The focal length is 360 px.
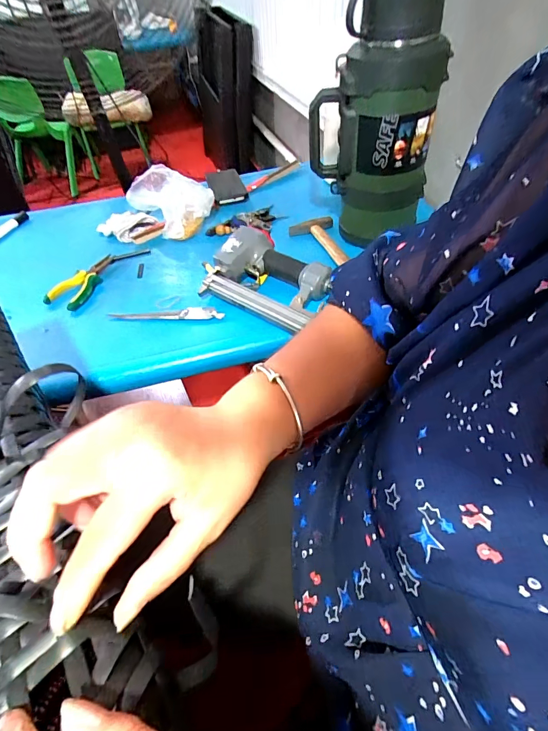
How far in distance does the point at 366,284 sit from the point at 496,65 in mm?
627

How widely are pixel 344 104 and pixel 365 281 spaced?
418 millimetres

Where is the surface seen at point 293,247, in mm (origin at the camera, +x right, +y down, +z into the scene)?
(41, -246, 759)

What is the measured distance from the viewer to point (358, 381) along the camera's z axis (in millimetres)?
299

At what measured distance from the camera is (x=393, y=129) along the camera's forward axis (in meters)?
0.539

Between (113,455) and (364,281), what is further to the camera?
(364,281)

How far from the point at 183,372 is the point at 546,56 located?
1.619 ft

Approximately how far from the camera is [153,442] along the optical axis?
0.180 metres

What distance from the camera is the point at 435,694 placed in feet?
0.782

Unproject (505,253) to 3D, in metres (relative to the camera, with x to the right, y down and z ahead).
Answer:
(0.121, -0.058, 0.190)

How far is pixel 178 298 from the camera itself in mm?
646

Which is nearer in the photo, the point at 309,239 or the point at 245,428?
the point at 245,428

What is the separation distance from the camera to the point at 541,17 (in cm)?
58.3

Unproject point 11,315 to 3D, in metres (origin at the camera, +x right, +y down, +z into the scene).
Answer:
(-0.445, -0.085, 0.619)

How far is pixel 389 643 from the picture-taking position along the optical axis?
267 mm

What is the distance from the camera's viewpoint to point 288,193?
88.4 centimetres

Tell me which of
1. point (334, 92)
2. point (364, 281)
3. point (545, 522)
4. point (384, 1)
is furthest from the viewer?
point (334, 92)

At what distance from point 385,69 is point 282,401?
514 millimetres

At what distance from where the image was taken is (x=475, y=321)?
207mm

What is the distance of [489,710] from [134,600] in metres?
0.180

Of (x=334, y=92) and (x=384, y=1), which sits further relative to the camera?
(x=334, y=92)

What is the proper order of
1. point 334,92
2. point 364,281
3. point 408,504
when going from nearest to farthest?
1. point 408,504
2. point 364,281
3. point 334,92

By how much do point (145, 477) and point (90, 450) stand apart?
0.030 metres
